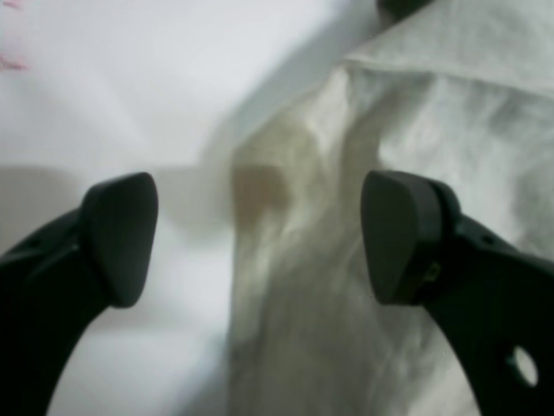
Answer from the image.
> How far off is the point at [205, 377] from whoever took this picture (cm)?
19.4 centimeters
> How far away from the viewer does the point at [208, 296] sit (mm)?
193 millimeters
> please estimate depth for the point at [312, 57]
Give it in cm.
18.5 centimeters
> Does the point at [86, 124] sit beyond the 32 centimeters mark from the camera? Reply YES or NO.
NO
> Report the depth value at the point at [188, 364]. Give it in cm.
19.4 centimeters
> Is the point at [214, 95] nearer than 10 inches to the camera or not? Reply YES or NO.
YES
